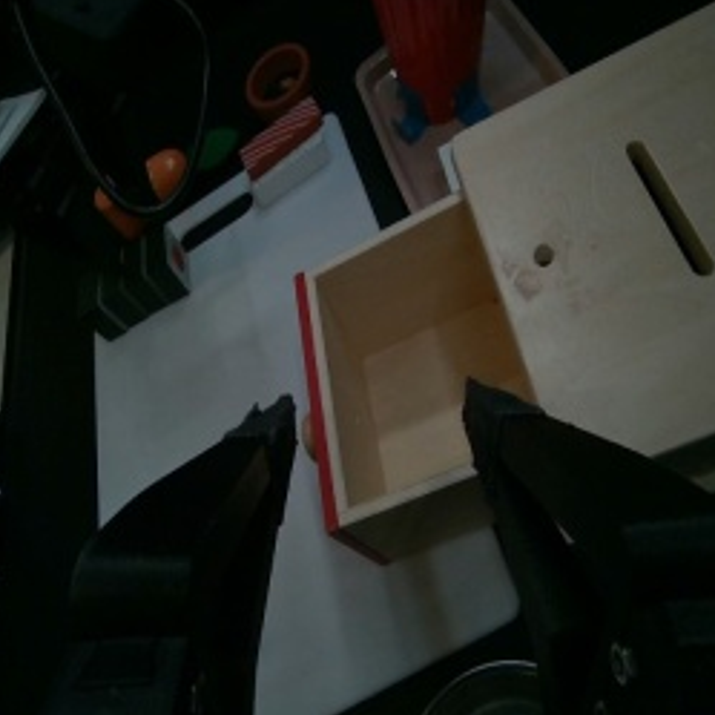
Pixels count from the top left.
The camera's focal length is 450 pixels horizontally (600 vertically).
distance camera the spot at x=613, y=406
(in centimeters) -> 15.8 centimeters
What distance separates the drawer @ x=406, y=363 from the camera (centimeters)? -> 29.4 centimeters
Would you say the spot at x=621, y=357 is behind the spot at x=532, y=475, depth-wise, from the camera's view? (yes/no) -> yes
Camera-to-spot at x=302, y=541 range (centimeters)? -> 28.1 centimeters
